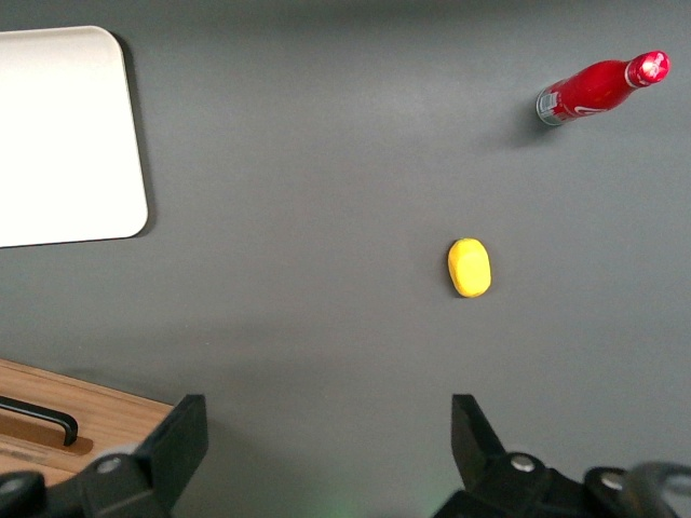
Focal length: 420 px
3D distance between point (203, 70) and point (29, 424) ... 19.0 inches.
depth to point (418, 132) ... 21.8 inches.
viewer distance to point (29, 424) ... 19.2 inches.
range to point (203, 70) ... 21.1 inches.
